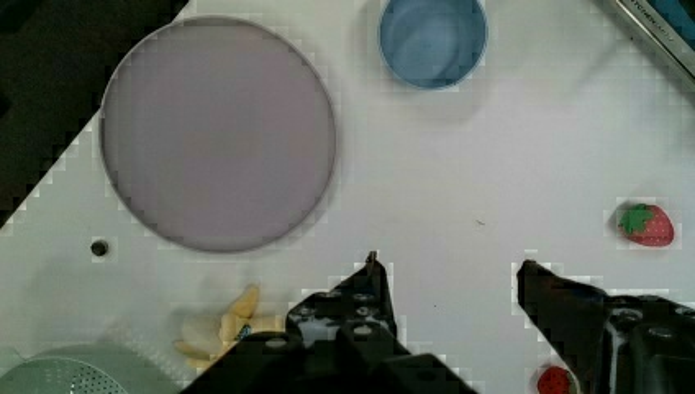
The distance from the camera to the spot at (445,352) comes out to 21 in.
